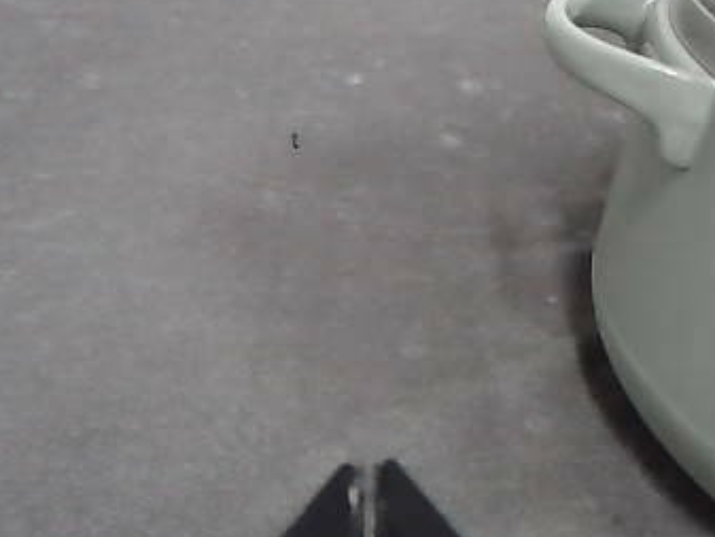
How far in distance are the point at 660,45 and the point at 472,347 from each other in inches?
5.00

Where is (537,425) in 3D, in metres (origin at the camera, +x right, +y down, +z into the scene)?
(0.058, 0.051, 0.310)

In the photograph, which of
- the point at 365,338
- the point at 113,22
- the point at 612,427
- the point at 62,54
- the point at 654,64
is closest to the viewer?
the point at 654,64

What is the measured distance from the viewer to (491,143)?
0.486 m

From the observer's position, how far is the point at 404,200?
42.9 cm

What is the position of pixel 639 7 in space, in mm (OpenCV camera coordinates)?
(87, -81, 295)

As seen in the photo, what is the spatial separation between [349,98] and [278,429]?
0.263m

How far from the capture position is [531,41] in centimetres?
61.7

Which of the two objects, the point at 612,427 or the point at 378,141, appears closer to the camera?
the point at 612,427

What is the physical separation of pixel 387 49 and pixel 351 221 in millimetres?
210

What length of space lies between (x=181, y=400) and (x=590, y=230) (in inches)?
7.90

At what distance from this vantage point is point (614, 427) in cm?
31.1

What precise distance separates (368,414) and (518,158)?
0.682 feet

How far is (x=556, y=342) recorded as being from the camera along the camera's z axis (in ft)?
1.141

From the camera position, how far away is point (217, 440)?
0.295m

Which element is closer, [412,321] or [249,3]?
[412,321]

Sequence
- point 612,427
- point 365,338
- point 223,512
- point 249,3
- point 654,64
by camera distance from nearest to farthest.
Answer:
1. point 654,64
2. point 223,512
3. point 612,427
4. point 365,338
5. point 249,3

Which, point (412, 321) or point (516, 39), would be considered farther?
point (516, 39)

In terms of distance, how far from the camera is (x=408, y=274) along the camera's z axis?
14.90 inches

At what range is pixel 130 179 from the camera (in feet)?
1.399

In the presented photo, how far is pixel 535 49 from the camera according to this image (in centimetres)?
60.6

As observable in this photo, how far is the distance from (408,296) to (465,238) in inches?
2.05

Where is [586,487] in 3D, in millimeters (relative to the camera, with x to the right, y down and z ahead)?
(69, 66, 289)
